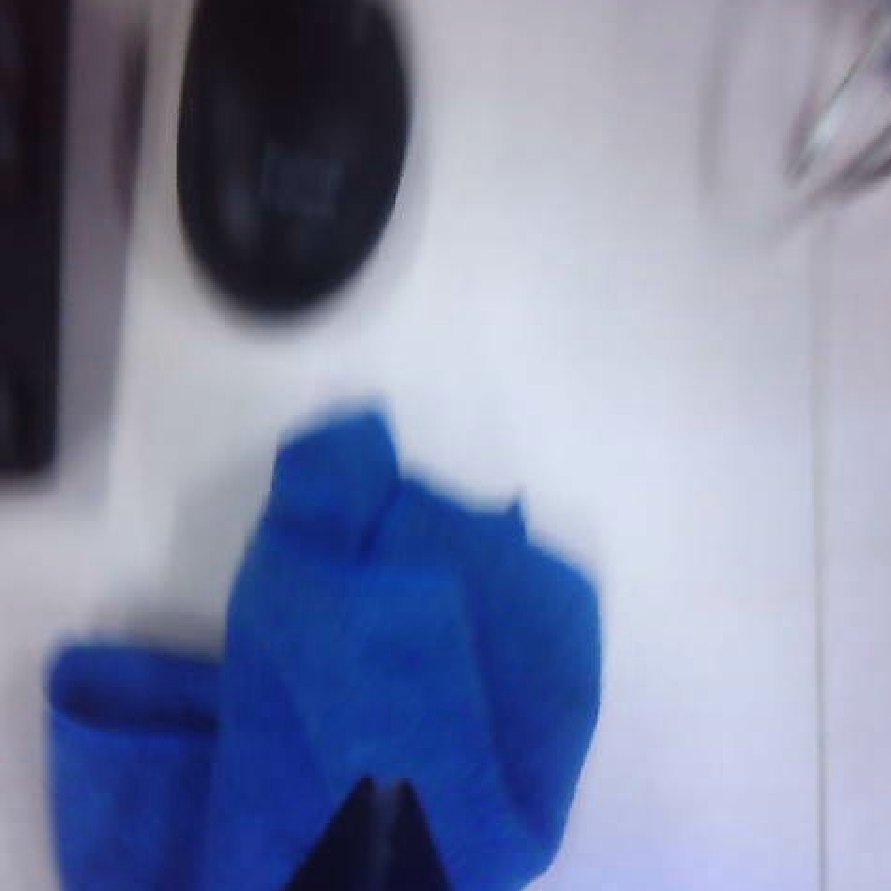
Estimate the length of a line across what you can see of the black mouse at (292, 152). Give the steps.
Actual size ~ 6.4 cm
Endpoints: (178, 152), (404, 152)
Size in pixels = 404 - 178 = 226 px
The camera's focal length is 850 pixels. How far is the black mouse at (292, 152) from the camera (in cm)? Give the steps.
Depth = focal length * actual size / size in pixels = 850 * 6.4 / 226 = 24.1 cm
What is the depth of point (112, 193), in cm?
24.0
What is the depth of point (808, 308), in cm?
35.8
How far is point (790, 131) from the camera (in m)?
0.360
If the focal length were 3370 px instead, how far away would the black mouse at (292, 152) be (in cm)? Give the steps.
Depth = focal length * actual size / size in pixels = 3370 * 6.4 / 226 = 95.4 cm
